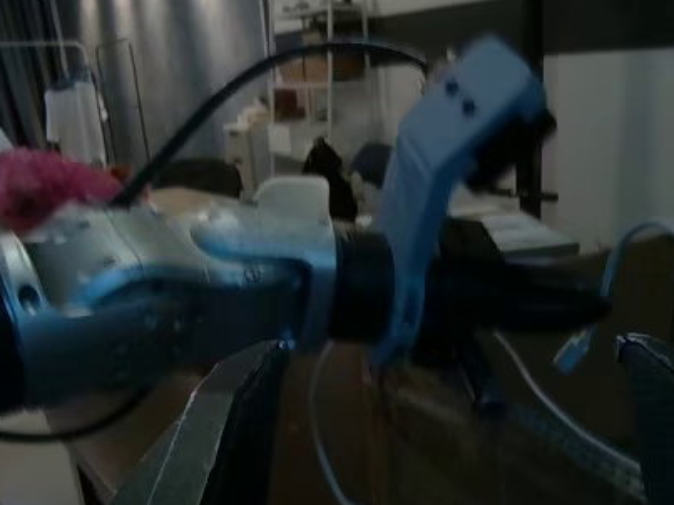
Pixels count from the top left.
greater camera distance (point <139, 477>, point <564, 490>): point <564, 490>
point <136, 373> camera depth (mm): 240
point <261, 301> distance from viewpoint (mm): 255
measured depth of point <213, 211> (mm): 268
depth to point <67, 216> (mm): 248
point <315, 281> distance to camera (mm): 259
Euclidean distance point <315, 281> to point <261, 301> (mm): 21
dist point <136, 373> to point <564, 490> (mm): 155
